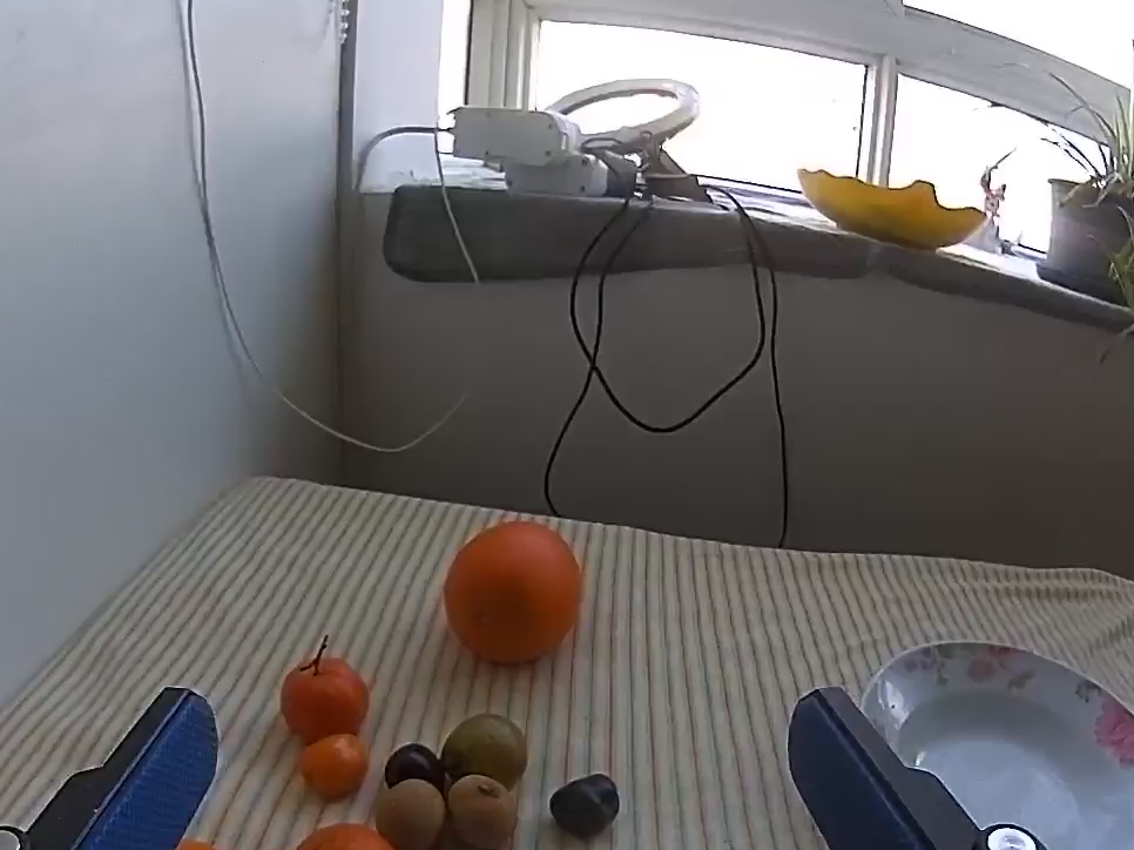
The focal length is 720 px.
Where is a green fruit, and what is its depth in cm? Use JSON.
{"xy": [487, 744], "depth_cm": 26.4}
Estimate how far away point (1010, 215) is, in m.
1.023
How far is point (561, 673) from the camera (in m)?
0.339
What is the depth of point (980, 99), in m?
1.017
